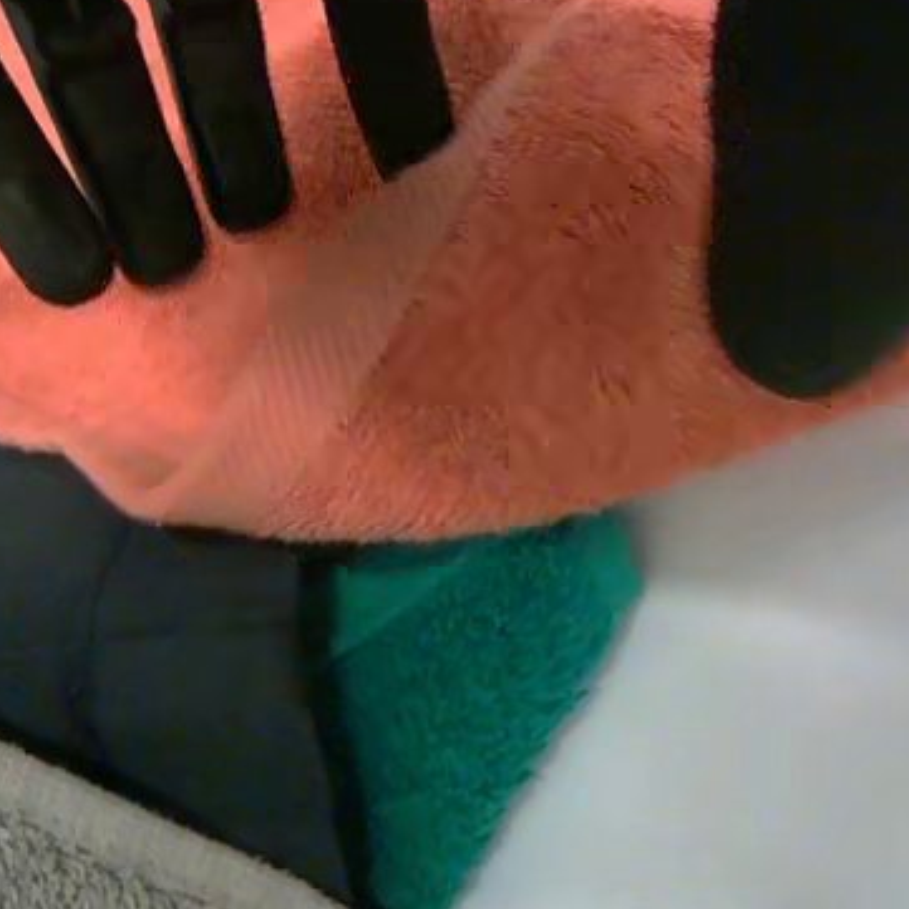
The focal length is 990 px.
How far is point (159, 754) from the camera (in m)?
0.148
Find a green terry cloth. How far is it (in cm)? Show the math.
Location: (467, 643)
Opposite edges: (328, 615), (548, 748)
Size in the image = sqrt((548 - 328)**2 + (748 - 615)**2) = 257 px
Real size ~ 4.0 cm
Distance from the camera = focal length * real size / size in the image = 990 * 4.0 / 257 = 15.4 cm
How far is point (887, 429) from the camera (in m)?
0.127
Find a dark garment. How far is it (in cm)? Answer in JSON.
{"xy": [127, 648], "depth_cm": 15.4}
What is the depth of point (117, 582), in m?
0.160
